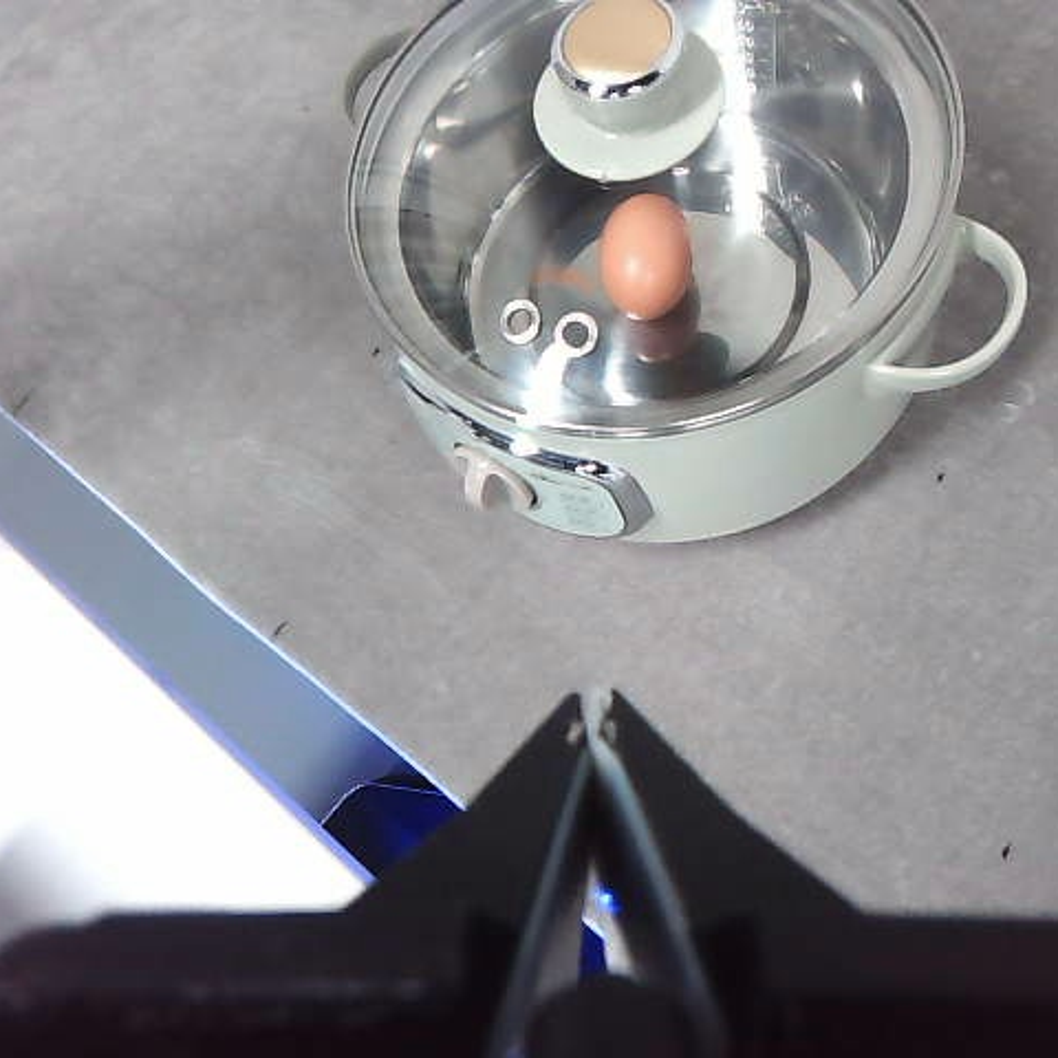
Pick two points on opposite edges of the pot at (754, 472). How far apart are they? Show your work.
Physical span ≈ 25.4 cm
Edges: (358, 272), (1026, 272)
Span in the image = 1026 − 358 = 668 px
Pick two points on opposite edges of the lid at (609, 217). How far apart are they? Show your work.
Physical span ≈ 23.6 cm
Edges: (349, 217), (948, 217)
Span in the image = 948 − 349 = 599 px
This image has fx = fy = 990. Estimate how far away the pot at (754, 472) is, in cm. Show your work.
Depth = focal length × physical span / span in the image = 990 × 25.4 / 668 = 37.6 cm
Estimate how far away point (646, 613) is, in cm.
47.0
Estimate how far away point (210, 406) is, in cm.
55.0
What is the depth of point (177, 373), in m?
0.561
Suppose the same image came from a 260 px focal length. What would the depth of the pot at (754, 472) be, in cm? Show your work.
Depth = focal length × physical span / span in the image = 260 × 25.4 / 668 = 9.9 cm
